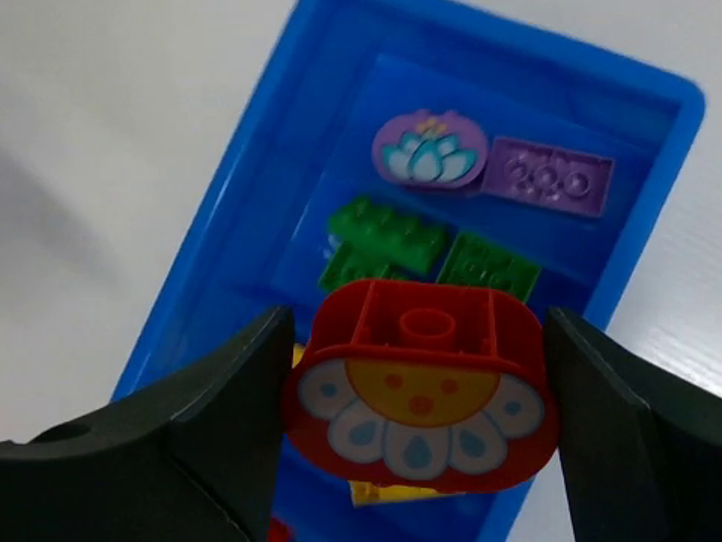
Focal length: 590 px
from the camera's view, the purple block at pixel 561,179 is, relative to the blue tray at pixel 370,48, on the right.
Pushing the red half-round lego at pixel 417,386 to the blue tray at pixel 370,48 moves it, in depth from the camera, farther
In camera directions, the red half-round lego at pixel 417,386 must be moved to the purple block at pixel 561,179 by 0.072 m right, 0.061 m up and 0.188 m forward.
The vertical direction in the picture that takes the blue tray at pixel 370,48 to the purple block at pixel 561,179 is down.
